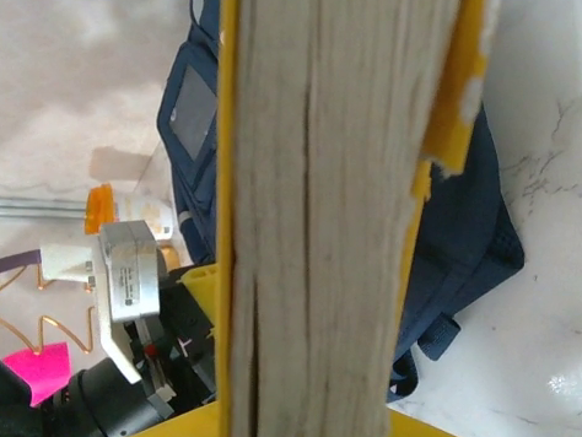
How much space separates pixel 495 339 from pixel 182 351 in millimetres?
168

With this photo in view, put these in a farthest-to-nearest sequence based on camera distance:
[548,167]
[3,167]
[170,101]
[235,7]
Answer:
[3,167]
[170,101]
[548,167]
[235,7]

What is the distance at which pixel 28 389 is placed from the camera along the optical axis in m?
0.25

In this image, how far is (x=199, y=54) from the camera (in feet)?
1.61

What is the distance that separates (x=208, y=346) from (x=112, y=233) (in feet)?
0.25

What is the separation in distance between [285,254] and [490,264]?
217 mm

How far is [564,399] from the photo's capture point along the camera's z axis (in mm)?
223

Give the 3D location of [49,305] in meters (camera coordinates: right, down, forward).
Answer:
(-0.342, 0.123, 0.683)

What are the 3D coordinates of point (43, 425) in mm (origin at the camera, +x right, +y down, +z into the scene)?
(-129, 108, 249)

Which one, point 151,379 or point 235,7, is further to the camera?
point 151,379

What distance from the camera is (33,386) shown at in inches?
23.94

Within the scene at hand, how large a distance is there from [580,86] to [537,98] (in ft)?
0.07

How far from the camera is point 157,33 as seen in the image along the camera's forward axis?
0.59 metres

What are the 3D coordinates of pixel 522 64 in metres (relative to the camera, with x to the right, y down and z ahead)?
(0.120, -0.080, 0.250)

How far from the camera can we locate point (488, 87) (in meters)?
0.27

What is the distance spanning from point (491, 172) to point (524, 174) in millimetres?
19

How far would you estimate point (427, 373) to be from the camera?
296mm

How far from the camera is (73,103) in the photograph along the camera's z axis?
68.0 cm

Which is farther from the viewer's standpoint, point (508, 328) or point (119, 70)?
point (119, 70)

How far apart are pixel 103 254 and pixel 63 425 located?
9.7 centimetres

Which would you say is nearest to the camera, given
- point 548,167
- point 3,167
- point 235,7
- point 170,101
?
point 235,7

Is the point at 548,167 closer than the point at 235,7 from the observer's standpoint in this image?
No

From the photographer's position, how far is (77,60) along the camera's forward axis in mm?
606
